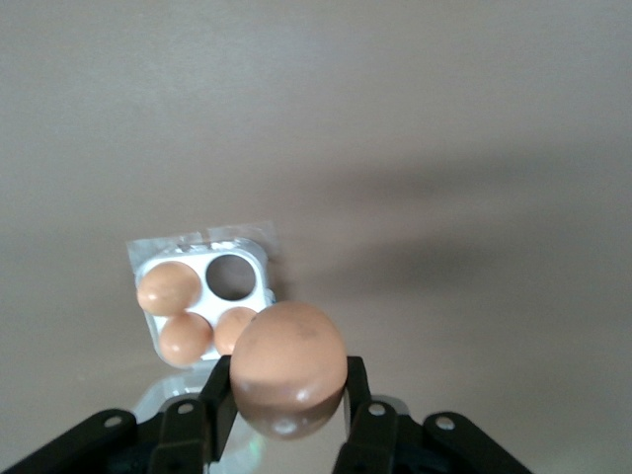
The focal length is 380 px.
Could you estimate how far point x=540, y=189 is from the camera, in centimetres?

around 30.5 centimetres

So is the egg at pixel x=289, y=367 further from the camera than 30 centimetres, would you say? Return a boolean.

false

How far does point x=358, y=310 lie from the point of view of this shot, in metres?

around 0.343 metres

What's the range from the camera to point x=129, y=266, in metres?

around 0.337 metres

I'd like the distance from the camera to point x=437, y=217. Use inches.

around 12.4 inches

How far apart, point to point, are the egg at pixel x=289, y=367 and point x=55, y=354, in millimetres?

around 345 millimetres

